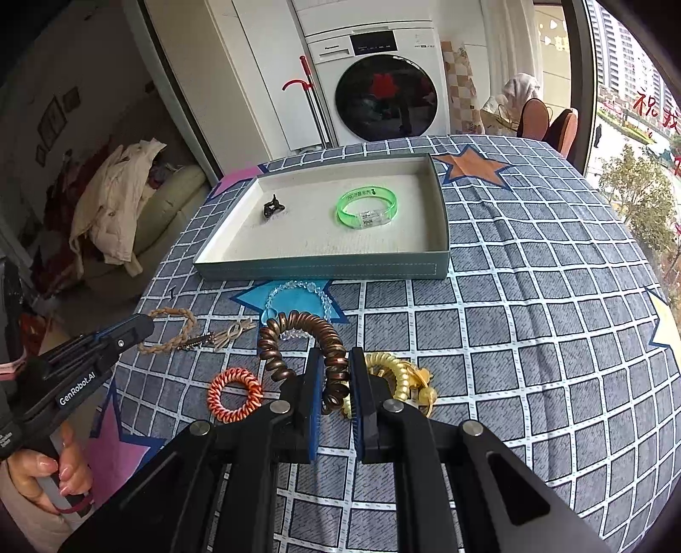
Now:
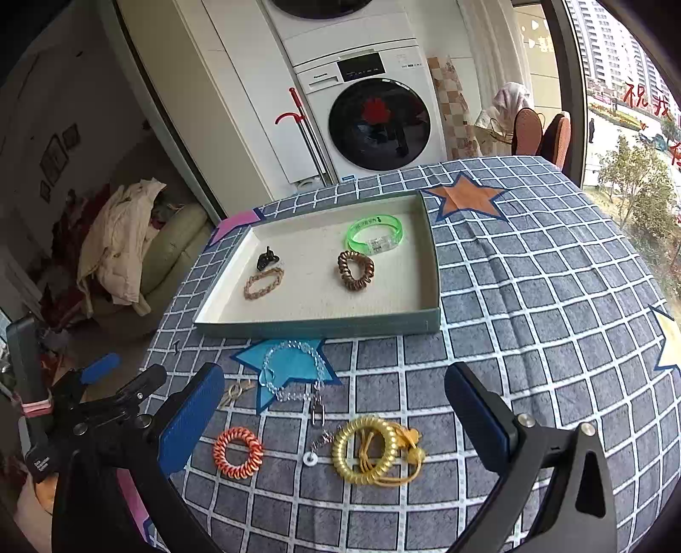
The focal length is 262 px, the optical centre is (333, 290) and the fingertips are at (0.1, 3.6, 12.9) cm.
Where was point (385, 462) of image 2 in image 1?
[397, 399]
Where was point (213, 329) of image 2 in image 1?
[213, 271]
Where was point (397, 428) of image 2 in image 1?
[408, 366]
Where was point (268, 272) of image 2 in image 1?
[273, 218]
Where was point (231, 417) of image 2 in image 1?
[228, 359]
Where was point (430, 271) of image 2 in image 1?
[438, 221]
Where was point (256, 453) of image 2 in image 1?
[255, 395]
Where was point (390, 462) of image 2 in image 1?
[402, 399]
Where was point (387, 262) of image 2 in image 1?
[395, 213]
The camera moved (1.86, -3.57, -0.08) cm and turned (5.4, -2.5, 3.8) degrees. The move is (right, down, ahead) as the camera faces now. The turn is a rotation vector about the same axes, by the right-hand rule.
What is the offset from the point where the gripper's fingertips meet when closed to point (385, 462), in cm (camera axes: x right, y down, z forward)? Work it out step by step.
Same point in image 1: (397, 399)
Lens distortion: too large to triangulate
Depth by eye ≈ 15.2 cm
Right of the camera ≈ 3.6 cm
Down from the camera ≈ 12.1 cm
Offset = (right, down, depth) - fingertips = (3.6, 12.1, 15.2) - (0.1, 3.6, 12.9) = (3.5, 8.5, 2.3) cm
Between the fingers? no
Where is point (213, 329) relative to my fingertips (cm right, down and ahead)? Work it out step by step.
Same point in image 1: (213, 271)
Lens distortion: too large to triangulate
Depth by eye ≈ 29.6 cm
Right of the camera ≈ -14.8 cm
Down from the camera ≈ 4.8 cm
Offset = (right, down, depth) - fingertips = (-14.8, 4.8, 29.6) - (0.1, 3.6, 12.9) = (-14.9, 1.2, 16.7) cm
Between the fingers? no
